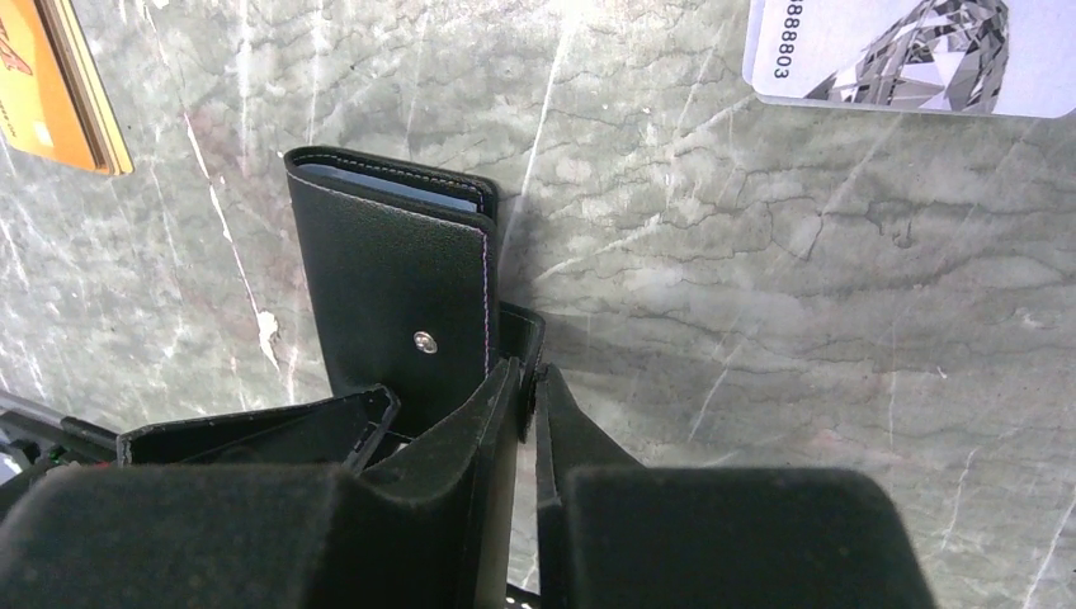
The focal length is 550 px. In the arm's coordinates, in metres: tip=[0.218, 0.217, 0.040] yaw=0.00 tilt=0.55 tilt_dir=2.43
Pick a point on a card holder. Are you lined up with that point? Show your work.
Card holder: pixel (393, 216)
Going straight down, the gripper lands at: (572, 316)
Gap right in the image ~ -0.046 m
Gap up in the image ~ 0.034 m
Image right, in the arm's axes = (cos(yaw), sin(yaw)) = (cos(0.00), sin(0.00)) = (1.000, 0.000)
Image up, in the arm's axes = (-sin(yaw), cos(yaw)) = (0.000, 1.000)
Move = gap right * image right + gap up * image up = -0.046 * (1.000, 0.000) + 0.034 * (0.000, 1.000) = (-0.046, 0.034) m
Goal = tip + move = (0.218, 0.217) + (-0.046, 0.034) = (0.172, 0.251) m
Distance to move = sqrt((-0.046)**2 + 0.034**2) = 0.057 m
Lined up (within 0.02 m)? 0.057 >= 0.02, so no
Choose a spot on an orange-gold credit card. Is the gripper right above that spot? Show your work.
Orange-gold credit card: pixel (57, 121)
Going straight down, the gripper lands at: (572, 316)
Gap right in the image ~ -0.219 m
Gap up in the image ~ 0.045 m
Image right, in the arm's axes = (cos(yaw), sin(yaw)) = (cos(0.00), sin(0.00)) = (1.000, 0.000)
Image up, in the arm's axes = (-sin(yaw), cos(yaw)) = (0.000, 1.000)
Move = gap right * image right + gap up * image up = -0.219 * (1.000, 0.000) + 0.045 * (0.000, 1.000) = (-0.219, 0.045) m
Goal = tip + move = (0.218, 0.217) + (-0.219, 0.045) = (-0.001, 0.262) m
Distance to move = sqrt((-0.219)**2 + 0.045**2) = 0.224 m
Lined up (within 0.02 m)? 0.224 >= 0.02, so no
